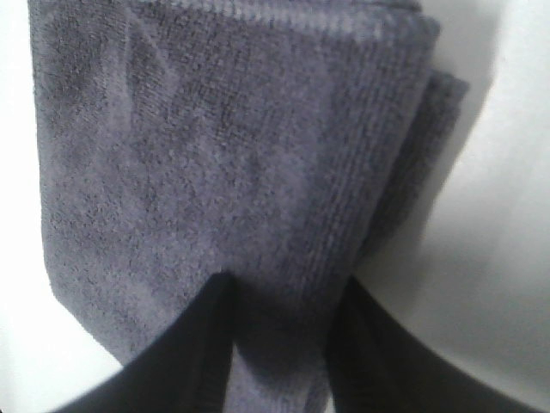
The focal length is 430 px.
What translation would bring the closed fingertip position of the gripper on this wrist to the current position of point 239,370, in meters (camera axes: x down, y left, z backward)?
(0.019, 0.010, -0.002)

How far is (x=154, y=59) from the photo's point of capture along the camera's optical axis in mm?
115

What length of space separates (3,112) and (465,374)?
27.3cm

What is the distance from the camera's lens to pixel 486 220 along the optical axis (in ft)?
0.315

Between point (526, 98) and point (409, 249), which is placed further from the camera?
point (409, 249)

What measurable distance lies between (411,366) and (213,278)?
5.5cm

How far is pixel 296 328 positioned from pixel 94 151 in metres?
0.093

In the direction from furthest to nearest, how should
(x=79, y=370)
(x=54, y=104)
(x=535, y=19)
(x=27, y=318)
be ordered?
(x=27, y=318) → (x=79, y=370) → (x=54, y=104) → (x=535, y=19)

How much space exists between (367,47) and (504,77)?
3.3 centimetres

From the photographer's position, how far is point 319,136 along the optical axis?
3.35 inches

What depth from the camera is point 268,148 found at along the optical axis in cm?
9.7

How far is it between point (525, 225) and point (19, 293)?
313 millimetres

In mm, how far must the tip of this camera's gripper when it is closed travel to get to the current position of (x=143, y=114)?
66

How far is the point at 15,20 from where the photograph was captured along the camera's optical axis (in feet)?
0.721

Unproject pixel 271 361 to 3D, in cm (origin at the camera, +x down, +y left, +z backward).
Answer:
(4.4, 0.1, -11.2)

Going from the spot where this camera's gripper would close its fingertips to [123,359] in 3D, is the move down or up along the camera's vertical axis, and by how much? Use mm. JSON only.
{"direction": "down", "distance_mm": 38}

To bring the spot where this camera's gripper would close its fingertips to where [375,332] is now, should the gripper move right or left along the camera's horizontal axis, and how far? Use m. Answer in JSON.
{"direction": "right", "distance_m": 0.019}

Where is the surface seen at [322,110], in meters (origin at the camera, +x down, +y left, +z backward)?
(-0.016, -0.009, -0.083)

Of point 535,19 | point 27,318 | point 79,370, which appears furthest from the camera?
point 27,318

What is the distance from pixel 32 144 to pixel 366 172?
22.0cm

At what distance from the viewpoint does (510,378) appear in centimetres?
10.0

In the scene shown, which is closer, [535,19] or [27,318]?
[535,19]

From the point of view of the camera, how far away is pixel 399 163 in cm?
9.2

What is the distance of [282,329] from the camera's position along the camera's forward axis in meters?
0.106

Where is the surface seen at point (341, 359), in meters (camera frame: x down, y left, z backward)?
(0.038, -0.015, -0.099)

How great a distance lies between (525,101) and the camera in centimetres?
8.7
